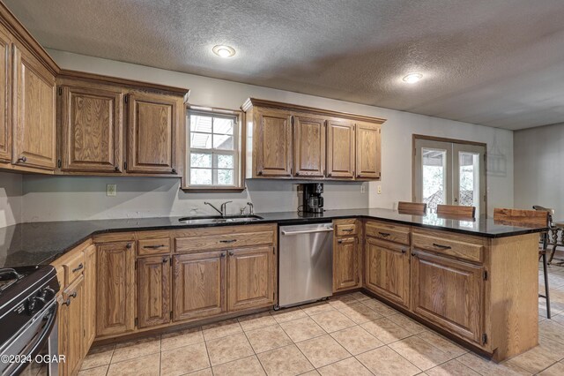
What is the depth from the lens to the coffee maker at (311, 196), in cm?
332.4
